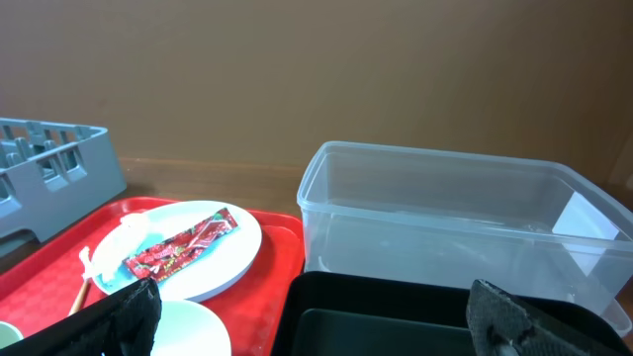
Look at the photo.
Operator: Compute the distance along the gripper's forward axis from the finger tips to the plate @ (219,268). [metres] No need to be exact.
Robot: ~0.21 m.
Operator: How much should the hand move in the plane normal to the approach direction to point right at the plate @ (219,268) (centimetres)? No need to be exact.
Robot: Left by 11 cm, down by 17 cm.
